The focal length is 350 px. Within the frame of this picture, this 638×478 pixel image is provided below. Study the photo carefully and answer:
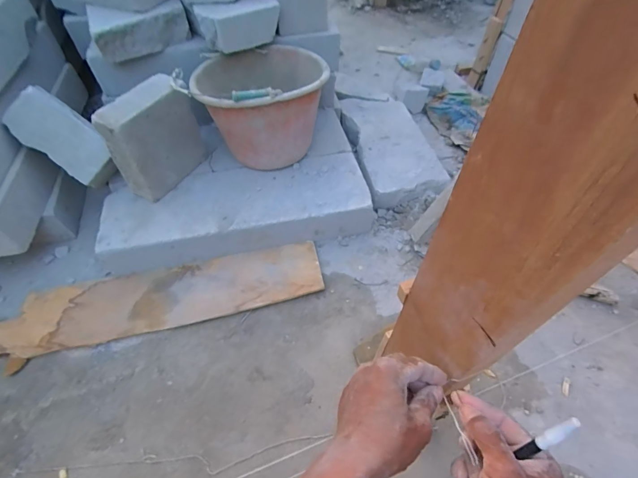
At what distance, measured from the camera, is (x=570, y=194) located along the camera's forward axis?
0.183m

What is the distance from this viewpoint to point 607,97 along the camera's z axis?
15.3cm

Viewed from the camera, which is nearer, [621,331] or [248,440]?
[248,440]

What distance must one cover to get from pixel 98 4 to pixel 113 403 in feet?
2.828

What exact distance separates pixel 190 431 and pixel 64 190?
652 millimetres

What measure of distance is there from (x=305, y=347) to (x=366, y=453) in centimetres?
43.7

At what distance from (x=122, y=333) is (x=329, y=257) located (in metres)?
0.463

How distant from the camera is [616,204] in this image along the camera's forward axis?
16.4 centimetres

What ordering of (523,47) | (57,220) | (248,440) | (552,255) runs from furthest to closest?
(57,220) > (248,440) > (552,255) > (523,47)

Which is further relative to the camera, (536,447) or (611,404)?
(611,404)

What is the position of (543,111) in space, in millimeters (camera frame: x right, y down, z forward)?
(119, -67, 184)

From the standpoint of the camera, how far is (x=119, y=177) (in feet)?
2.765

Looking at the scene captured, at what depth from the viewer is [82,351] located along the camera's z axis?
69.4 centimetres

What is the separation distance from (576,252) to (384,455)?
0.643ft

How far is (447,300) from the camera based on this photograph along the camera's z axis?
0.334m

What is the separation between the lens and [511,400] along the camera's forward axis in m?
0.634

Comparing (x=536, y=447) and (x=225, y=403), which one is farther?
(x=225, y=403)

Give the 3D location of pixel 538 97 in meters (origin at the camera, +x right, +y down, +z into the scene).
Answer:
(0.117, -0.075, 0.185)

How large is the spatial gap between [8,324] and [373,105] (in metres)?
1.089

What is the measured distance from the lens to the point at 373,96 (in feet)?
3.778

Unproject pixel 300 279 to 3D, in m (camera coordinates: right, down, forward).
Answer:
(-0.041, 0.089, 0.772)

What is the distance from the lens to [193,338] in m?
0.703

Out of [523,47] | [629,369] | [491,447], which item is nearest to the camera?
[523,47]
